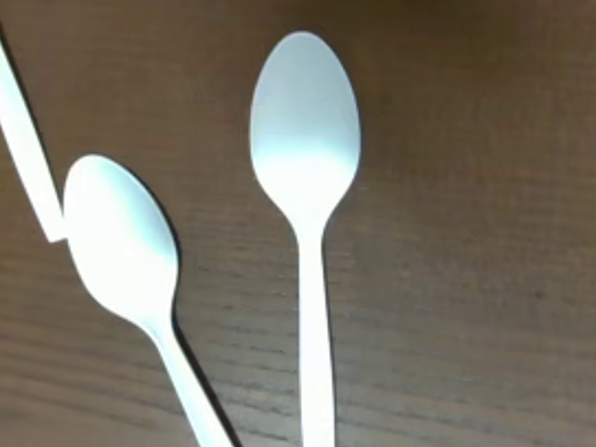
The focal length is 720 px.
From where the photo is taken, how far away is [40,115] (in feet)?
0.845

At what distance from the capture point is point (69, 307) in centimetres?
25.8

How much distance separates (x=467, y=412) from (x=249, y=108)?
13.0 cm

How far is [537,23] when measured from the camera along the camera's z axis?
243mm

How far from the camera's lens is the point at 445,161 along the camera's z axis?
246 millimetres

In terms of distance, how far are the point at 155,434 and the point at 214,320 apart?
0.161ft

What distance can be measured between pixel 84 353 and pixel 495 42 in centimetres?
18.0

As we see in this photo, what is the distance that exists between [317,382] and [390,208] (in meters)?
0.066

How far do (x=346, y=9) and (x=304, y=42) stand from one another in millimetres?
18

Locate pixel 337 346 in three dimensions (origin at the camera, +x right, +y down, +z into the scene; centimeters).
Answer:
(1.4, 4.4, 25.1)

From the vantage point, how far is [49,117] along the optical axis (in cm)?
25.7

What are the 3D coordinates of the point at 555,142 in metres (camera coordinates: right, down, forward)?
(0.084, -0.026, 0.244)

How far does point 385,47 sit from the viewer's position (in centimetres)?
24.7

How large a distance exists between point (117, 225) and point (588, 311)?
0.165 meters

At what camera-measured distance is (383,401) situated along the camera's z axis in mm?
250

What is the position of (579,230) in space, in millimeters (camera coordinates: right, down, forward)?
(93, 3, 243)

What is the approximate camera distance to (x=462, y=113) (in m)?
0.246

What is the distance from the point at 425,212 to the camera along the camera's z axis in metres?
0.247
